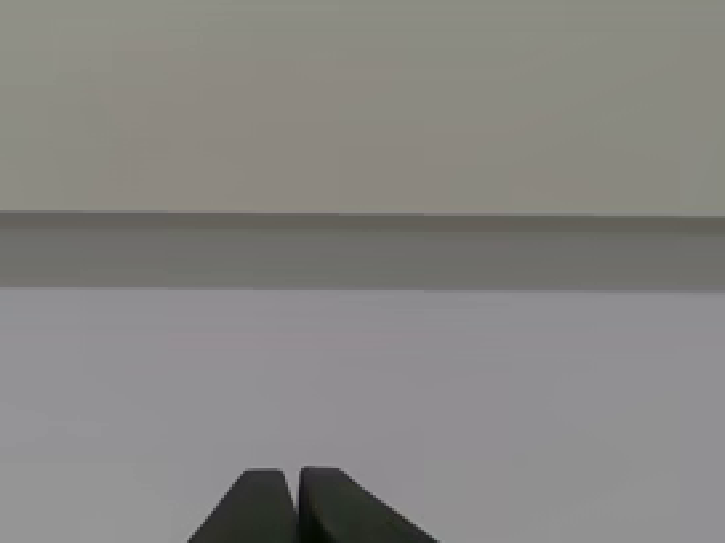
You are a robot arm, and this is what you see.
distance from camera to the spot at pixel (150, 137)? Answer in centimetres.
44.1

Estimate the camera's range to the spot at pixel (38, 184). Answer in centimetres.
43.7

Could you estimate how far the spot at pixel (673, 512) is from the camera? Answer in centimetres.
59.4

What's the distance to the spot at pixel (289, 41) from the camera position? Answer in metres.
0.443

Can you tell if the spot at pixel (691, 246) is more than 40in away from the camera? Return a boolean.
false

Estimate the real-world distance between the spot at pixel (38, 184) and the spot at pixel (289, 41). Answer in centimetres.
12.2

